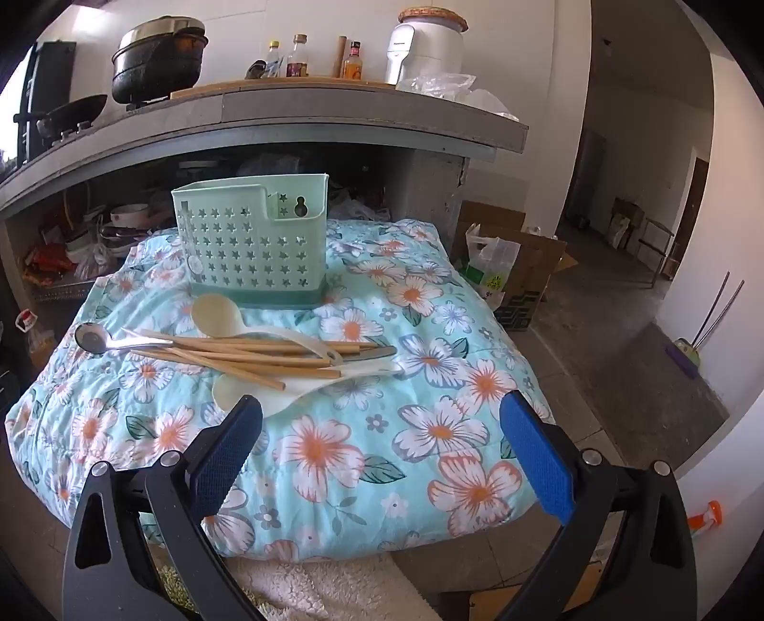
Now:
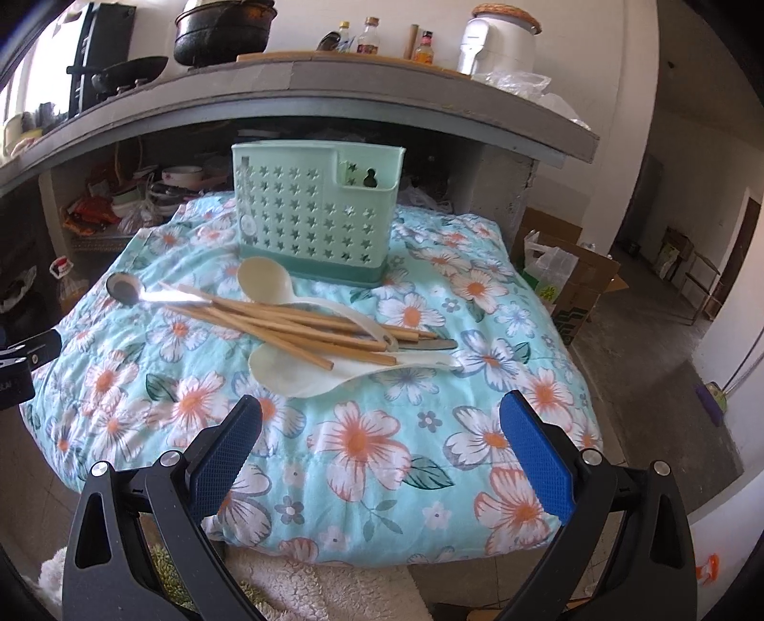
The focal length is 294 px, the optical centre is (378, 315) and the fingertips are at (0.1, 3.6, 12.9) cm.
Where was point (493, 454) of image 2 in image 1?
[439, 444]
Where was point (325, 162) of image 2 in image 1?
[255, 199]
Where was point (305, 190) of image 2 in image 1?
[241, 227]
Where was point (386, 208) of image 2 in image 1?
[316, 233]
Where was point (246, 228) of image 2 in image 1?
[193, 267]
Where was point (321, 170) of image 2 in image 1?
[253, 208]
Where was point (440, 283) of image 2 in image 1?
[376, 294]
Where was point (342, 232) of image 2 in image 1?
[279, 262]
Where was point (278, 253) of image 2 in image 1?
[225, 288]
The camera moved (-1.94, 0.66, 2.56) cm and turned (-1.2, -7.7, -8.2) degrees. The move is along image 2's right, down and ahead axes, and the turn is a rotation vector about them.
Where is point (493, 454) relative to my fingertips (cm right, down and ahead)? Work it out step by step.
Same point in image 1: (439, 444)
Lens distortion: too large to triangulate
Depth ≈ 17.6 cm
Right of the camera ≈ 7.9 cm
Down from the camera ≈ 9.5 cm
From the fingertips = (right, down, depth) - fingertips = (7.9, 9.5, 17.6) - (0.1, 3.6, 12.9) = (7.8, 5.9, 4.7) cm
Would closing now pinch that exact spot? no
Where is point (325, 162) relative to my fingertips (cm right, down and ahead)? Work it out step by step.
Same point in image 1: (255, 199)
Lens distortion: noticeable, but triangulation still works here
Without the rotation = (255, 199) rotated by (1.2, 7.7, 8.2) degrees = (316, 184)
Disparity in y = 184 - 162 = 22 px
Pixels from centre = 184 - 315 = -131 px
Depth = (focal length × move down - pixels from centre × move ahead) / disparity = (294 × 0.66 - (-131) × 2.56) / 22 = (194.04 - (-335.36)) / 22 = 529.4 / 22 = 24.1 cm
Right of the camera ≈ -4.8 cm
Down from the camera ≈ -14.1 cm
From the fingertips = (right, down, depth) - fingertips = (-4.8, -14.1, 24.1) - (0.1, 3.6, 12.9) = (-4.9, -17.7, 11.2) cm
Would closing now pinch that exact spot? no
